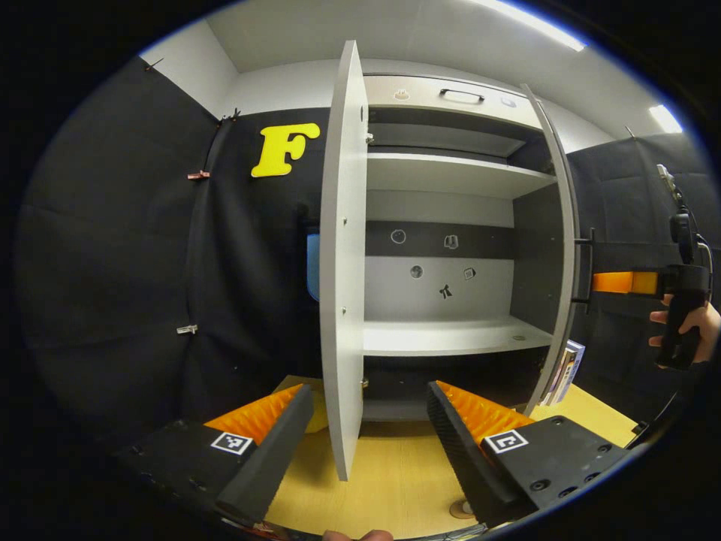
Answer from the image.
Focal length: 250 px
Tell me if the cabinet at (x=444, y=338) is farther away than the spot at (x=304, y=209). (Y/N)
N
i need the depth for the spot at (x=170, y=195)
61.3 centimeters
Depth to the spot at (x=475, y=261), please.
70.0 centimeters
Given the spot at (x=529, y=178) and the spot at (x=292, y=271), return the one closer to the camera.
the spot at (x=529, y=178)
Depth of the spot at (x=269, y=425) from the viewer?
9.3 centimeters
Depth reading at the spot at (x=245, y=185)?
83.4 centimeters
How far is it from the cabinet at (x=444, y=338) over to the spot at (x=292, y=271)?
59.9 centimeters
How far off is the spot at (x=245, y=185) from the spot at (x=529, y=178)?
97.1 centimeters
